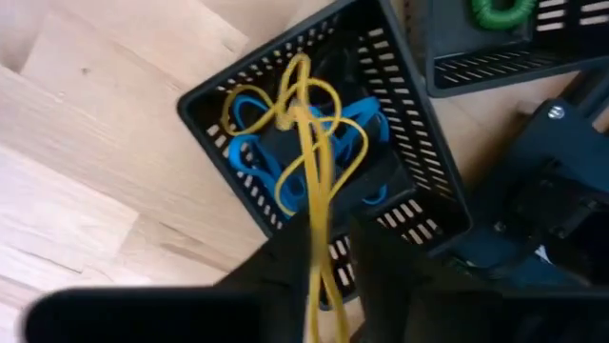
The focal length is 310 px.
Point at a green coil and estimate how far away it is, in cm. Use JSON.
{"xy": [496, 19], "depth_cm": 19.2}
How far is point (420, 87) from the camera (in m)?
0.157
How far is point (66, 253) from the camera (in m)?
0.221
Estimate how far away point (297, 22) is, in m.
0.190
